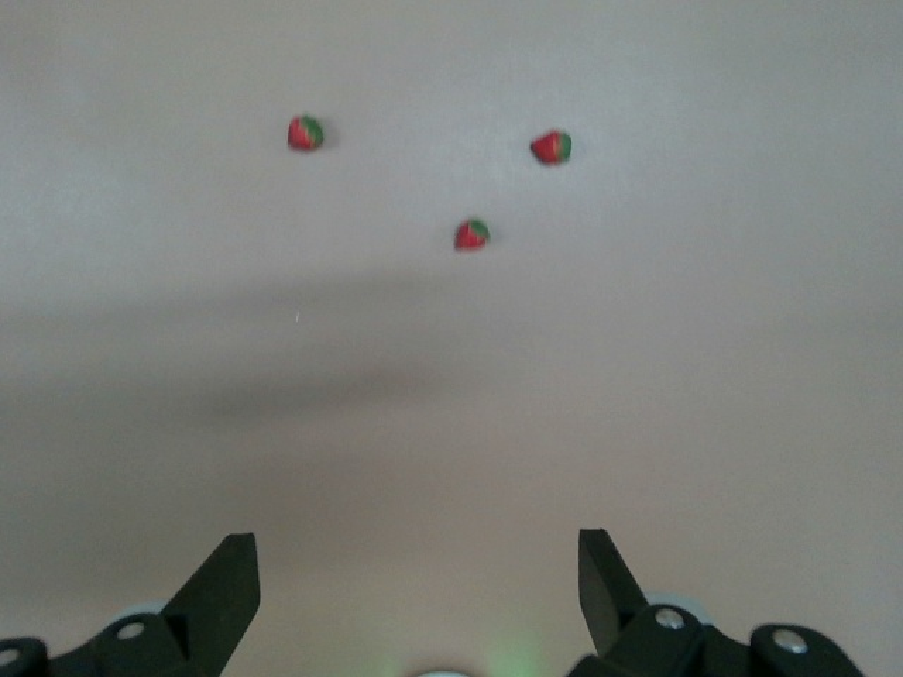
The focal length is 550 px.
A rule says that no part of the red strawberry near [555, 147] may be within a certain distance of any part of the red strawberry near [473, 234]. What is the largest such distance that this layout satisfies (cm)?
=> Around 8.5 cm.
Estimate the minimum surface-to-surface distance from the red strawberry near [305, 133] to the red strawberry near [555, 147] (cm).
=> Around 20.9 cm.
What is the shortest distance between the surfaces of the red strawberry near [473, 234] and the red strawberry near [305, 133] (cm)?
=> Around 16.0 cm.
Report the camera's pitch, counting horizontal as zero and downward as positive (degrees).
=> Around 77 degrees.
